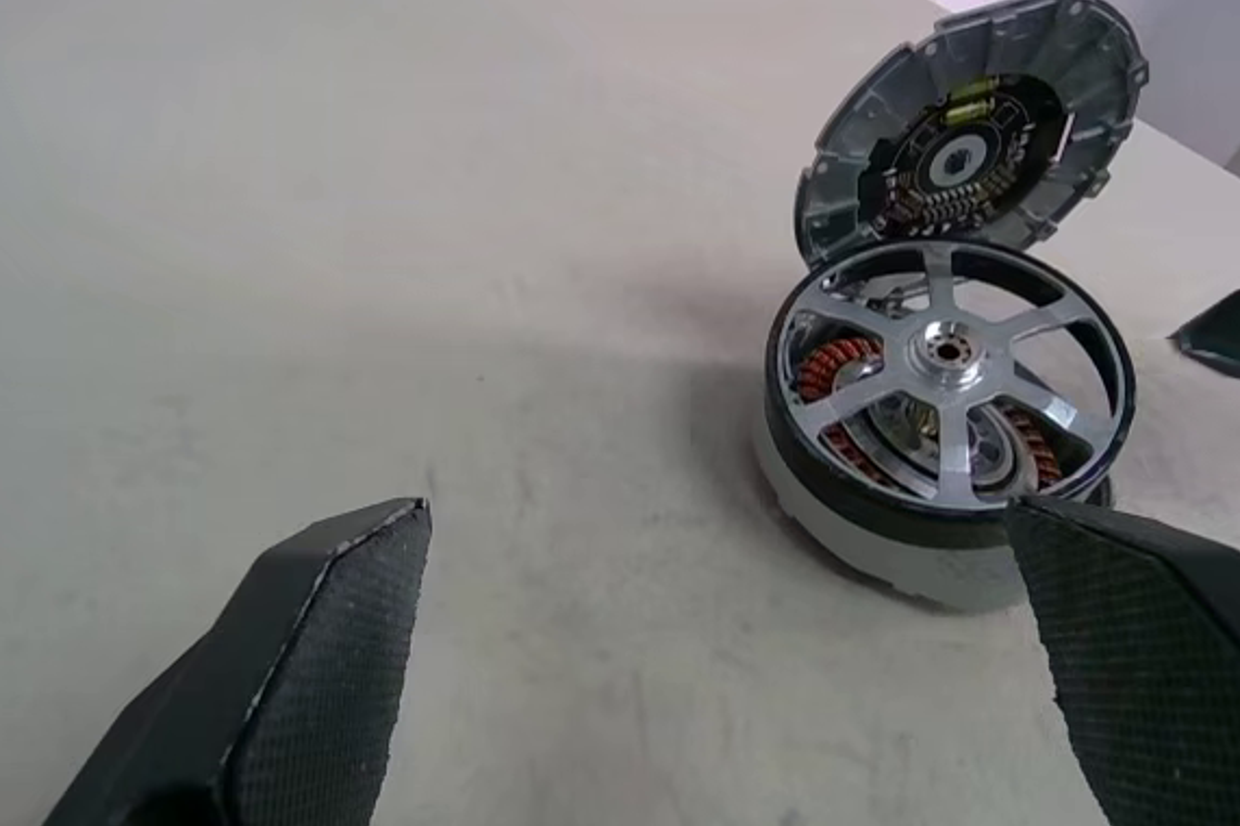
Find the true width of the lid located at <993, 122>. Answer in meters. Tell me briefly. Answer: About 0.069 meters, judging by the image.
